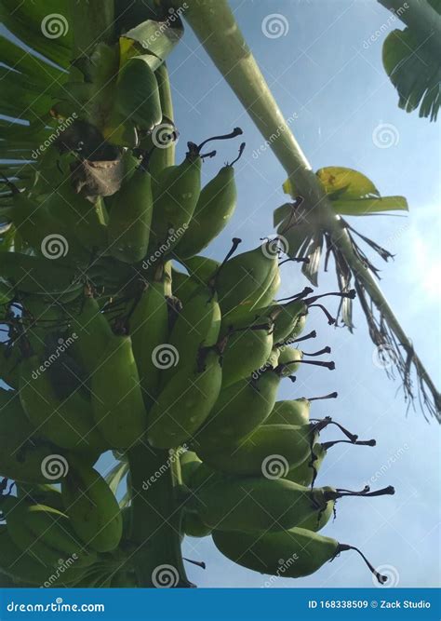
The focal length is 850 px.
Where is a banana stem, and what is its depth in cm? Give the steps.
Pixel: (154, 519)
Edge pixels: (147, 444), (162, 586)
Size in pixels = √((162 − 147)² + (586 − 444)²) = 143 px
Actual size ≈ 11.2 cm
Distance from the camera = focal length × actual size ÷ size in pixels = 850 × 11.2 ÷ 143 = 66.6 cm
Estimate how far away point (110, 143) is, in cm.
65.3
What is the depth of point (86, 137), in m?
0.65
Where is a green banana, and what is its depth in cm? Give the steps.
Pixel: (263, 504)
Edge pixels: (189, 507), (394, 492)
Size in pixels = √((394 − 189)² + (507 − 492)²) = 206 px
Actual size ≈ 15.5 cm
Distance from the camera = focal length × actual size ÷ size in pixels = 850 × 15.5 ÷ 206 = 64.0 cm
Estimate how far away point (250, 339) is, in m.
0.67
